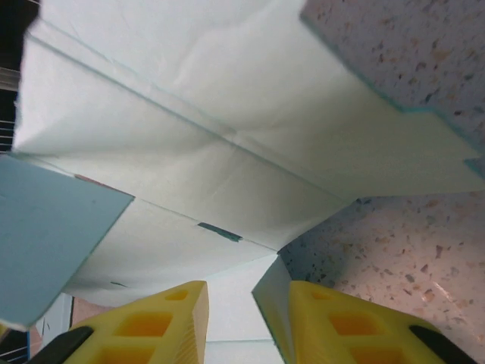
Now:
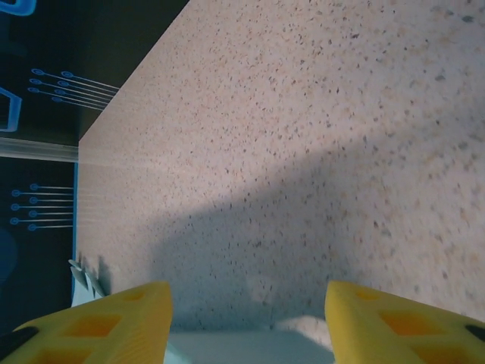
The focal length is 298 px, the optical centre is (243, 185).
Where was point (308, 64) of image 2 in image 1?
out of view
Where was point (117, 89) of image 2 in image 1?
out of view
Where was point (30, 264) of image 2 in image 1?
out of view
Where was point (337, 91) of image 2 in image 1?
out of view
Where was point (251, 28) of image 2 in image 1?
out of view
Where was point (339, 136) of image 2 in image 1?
out of view
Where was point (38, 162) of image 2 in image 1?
out of view
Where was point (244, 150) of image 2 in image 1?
out of view
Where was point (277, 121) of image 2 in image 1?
out of view
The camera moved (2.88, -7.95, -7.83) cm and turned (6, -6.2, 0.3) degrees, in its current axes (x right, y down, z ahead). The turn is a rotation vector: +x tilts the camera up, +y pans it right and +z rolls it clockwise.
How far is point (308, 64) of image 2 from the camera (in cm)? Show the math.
In image 1: out of view, so can't triangulate
Estimated depth ≈ 20.4 cm
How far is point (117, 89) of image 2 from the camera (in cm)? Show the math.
In image 1: out of view, so can't triangulate
Estimated depth ≈ 54.4 cm
